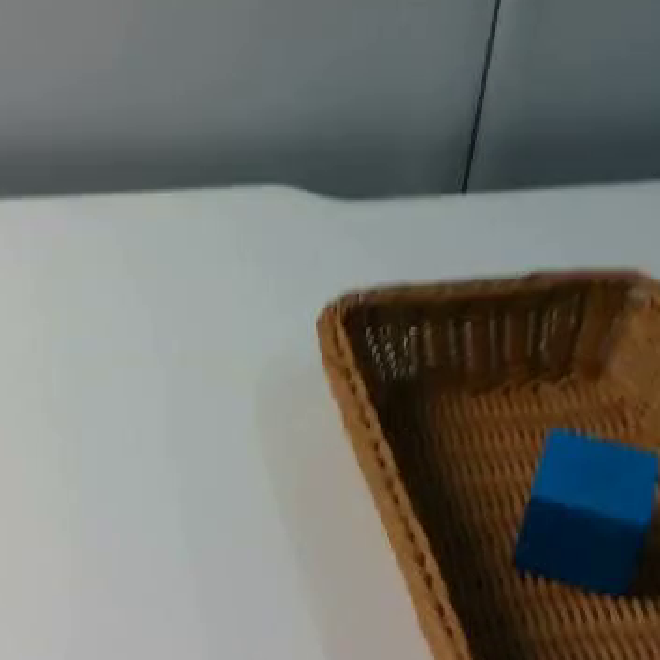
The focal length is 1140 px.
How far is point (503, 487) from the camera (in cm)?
59.2
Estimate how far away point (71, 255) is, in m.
0.77
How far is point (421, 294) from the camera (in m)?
0.63
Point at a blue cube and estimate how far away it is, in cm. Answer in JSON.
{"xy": [588, 518], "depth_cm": 50.9}
